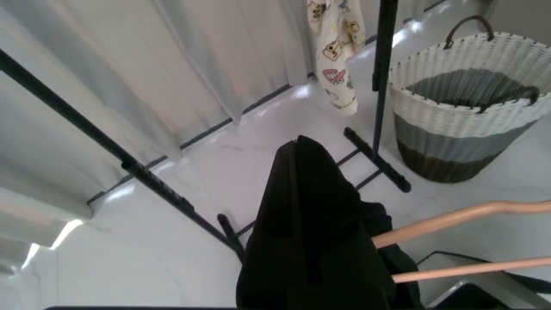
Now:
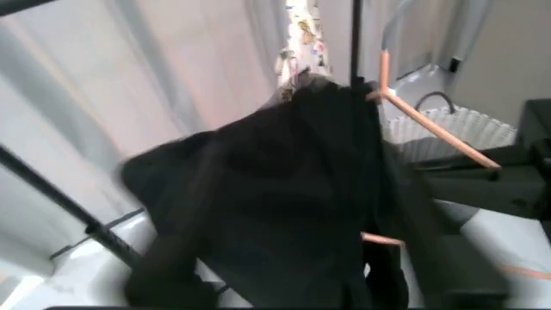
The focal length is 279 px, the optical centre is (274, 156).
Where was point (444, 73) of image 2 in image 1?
[479, 2]
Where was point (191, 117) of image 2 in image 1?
[207, 61]
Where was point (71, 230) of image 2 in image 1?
[102, 178]
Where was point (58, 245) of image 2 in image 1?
[93, 192]
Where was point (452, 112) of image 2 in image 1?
[490, 39]
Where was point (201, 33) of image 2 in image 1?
out of view
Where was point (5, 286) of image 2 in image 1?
[51, 228]
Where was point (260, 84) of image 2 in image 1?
[276, 21]
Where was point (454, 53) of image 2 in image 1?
out of view
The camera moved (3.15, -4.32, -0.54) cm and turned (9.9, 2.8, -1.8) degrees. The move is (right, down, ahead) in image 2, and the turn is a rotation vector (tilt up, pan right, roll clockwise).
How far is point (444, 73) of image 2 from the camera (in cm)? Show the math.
Same point in image 1: (479, 2)
Lens distortion: small
With the camera's turn undone = (479, 2) rotated by (-9.9, -2.8, 1.8) degrees = (449, 69)
Disparity in x = 449 - 444 = 5 px, too small to triangulate
Depth by eye ≈ 186.1 cm
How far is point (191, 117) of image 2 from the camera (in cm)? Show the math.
Same point in image 1: (207, 61)
Lens distortion: small
With the camera's turn undone = (207, 61) rotated by (-9.9, -2.8, 1.8) degrees = (198, 109)
Disparity in y = 109 - 117 = -8 px, too small to triangulate
Depth by eye ≈ 133.6 cm
